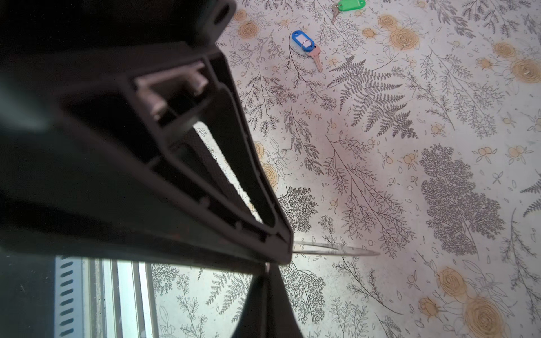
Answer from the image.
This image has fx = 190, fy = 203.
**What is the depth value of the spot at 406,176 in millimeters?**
I'd say 256 millimetres.

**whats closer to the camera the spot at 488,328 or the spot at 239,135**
The spot at 239,135 is nearer.

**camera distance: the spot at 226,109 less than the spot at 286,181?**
Yes.

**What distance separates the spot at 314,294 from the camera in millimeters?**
That's 231 millimetres.

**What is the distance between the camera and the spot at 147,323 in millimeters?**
Close to 242 millimetres.

